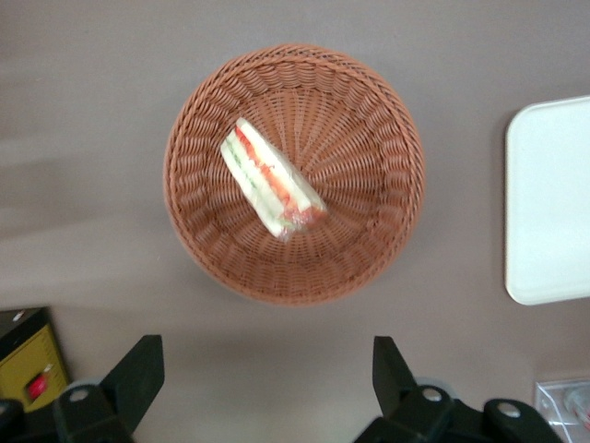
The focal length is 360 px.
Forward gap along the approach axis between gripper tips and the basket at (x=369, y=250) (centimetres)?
28 centimetres.
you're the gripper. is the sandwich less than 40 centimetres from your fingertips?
Yep.
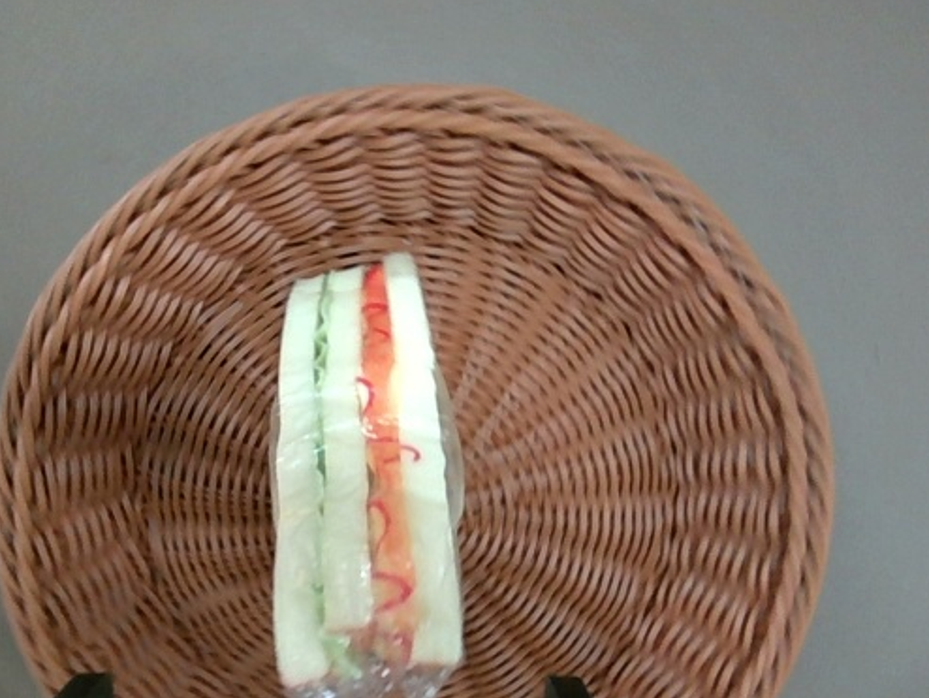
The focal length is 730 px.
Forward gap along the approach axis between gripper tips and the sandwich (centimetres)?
5 centimetres.
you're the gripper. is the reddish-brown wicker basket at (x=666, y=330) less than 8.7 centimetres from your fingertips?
Nope.
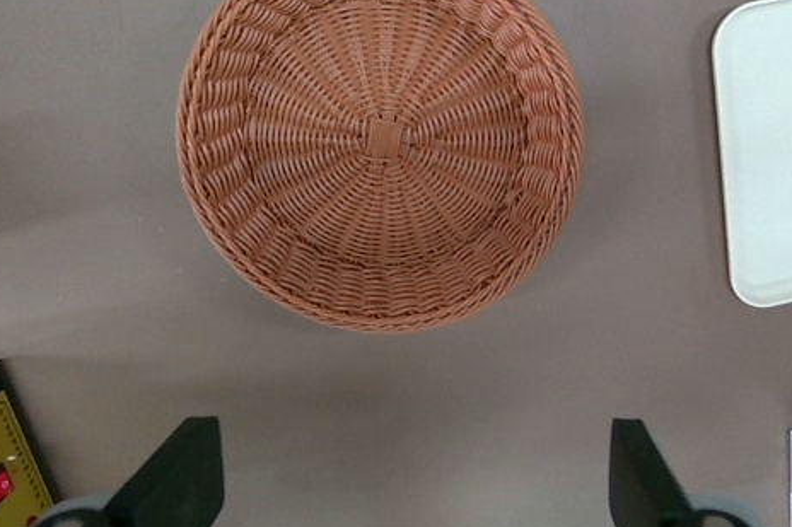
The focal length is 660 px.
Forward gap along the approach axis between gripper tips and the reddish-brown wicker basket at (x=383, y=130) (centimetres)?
37 centimetres.
